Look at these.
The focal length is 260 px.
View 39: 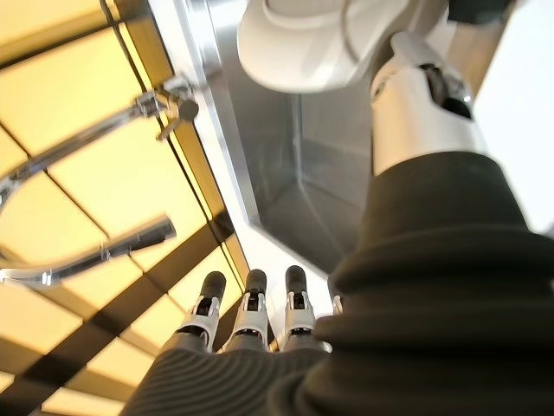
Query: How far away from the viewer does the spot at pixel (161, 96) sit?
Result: 42.7 centimetres
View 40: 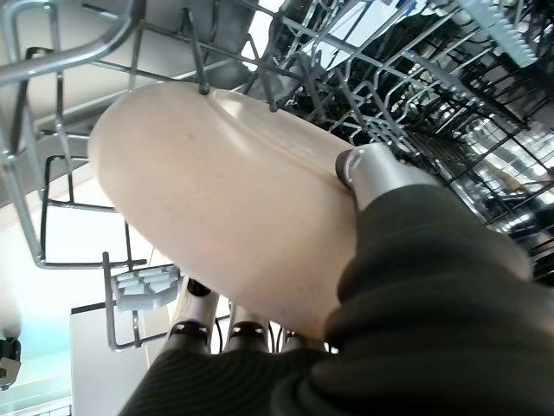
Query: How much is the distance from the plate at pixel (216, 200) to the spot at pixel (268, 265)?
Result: 2.5 centimetres
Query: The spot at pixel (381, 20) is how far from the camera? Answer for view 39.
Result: 17.9 centimetres
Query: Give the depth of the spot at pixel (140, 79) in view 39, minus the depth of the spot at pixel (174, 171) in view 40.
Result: 39.6 centimetres
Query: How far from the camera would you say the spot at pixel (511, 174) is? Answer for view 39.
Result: 22.5 centimetres
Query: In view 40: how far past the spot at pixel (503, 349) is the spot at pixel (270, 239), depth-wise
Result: 4.2 centimetres
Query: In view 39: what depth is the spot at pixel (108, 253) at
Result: 29.9 centimetres
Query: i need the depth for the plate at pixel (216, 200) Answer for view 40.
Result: 8.1 centimetres
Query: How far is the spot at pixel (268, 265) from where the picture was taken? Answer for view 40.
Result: 8.0 centimetres
